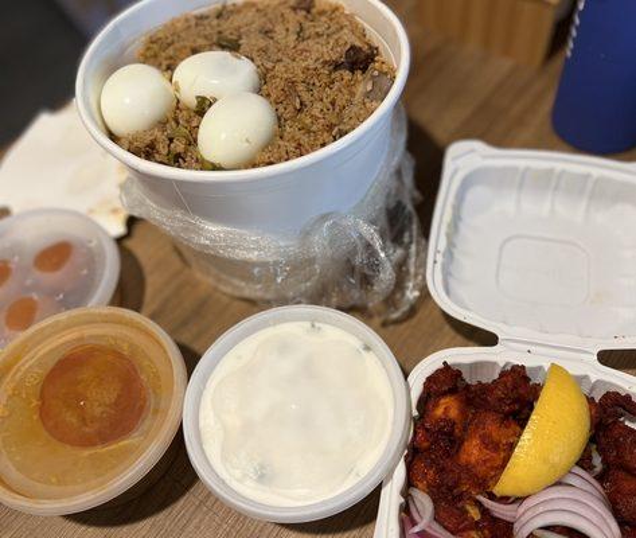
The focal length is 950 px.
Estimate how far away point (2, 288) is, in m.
0.606
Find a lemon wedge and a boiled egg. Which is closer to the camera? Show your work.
Lemon wedge: at (549, 437), depth ≈ 48.0 cm
Boiled egg: at (214, 77), depth ≈ 54.5 cm
Compare the depths: 48.0 < 54.5
Closer: lemon wedge
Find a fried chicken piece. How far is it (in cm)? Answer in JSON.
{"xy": [487, 449], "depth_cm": 49.4}
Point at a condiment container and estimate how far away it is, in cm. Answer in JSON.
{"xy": [328, 503], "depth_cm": 48.9}
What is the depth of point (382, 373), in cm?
53.2
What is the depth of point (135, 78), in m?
0.548
